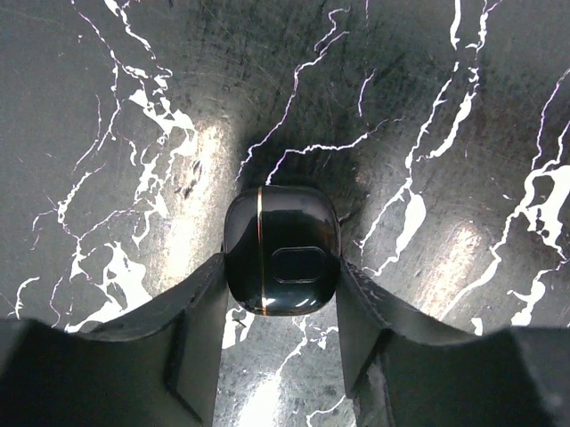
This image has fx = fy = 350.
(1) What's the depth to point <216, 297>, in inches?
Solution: approx. 4.4 inches
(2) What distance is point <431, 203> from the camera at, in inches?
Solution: approx. 5.7 inches
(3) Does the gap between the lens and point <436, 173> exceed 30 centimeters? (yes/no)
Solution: no
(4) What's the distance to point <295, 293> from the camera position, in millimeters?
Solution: approx. 129 millimeters
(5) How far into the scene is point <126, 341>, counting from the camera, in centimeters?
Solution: approx. 5.0 centimeters
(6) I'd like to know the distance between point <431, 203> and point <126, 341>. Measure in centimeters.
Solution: approx. 12.9 centimeters
